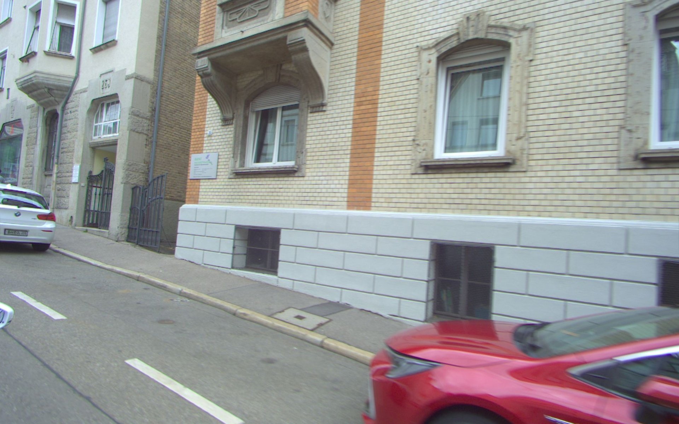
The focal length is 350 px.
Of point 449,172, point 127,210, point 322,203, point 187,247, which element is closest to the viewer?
point 449,172

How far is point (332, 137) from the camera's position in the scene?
661cm

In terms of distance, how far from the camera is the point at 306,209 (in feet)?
22.3

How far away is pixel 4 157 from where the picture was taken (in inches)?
635

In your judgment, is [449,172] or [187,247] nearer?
[449,172]

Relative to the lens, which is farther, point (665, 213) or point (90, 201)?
point (90, 201)

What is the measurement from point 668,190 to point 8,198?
12712 millimetres

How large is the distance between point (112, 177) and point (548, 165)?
1369cm

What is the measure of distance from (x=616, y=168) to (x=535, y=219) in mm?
1081

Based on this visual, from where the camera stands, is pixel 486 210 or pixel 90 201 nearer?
pixel 486 210

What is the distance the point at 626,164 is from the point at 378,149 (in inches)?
135

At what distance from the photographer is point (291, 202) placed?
23.0 feet

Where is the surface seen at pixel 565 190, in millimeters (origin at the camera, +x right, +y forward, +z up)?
(2985, 4648, 400)

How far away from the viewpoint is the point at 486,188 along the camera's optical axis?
5.14 meters

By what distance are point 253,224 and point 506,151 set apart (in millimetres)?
4972

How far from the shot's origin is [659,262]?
405cm

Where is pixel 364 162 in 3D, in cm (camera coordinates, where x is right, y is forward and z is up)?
(41, 621, 101)

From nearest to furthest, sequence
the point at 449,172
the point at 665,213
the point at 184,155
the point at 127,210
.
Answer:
the point at 665,213, the point at 449,172, the point at 127,210, the point at 184,155

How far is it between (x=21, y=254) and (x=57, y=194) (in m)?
6.08

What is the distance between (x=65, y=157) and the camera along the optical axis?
12.4m

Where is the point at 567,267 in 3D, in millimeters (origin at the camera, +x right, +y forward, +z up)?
(2924, 4501, -570)

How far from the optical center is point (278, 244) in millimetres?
7939

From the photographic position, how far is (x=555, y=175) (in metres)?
4.72
